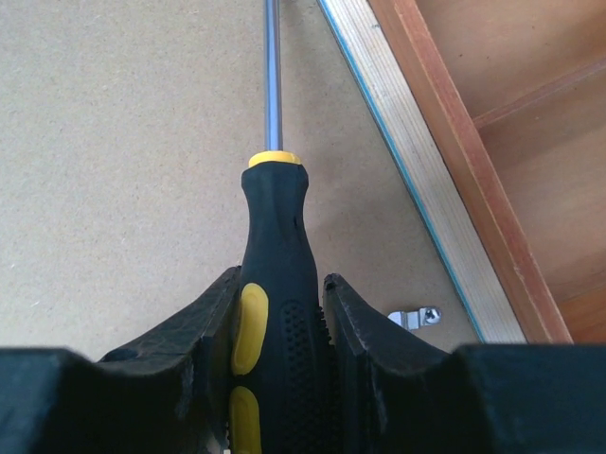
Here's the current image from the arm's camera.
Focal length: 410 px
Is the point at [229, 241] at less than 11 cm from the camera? No.
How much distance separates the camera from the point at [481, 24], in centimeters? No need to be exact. 16
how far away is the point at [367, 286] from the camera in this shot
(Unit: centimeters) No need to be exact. 18
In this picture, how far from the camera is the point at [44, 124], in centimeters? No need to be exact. 18
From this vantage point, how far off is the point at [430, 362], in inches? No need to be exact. 3
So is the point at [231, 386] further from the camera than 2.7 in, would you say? Yes.
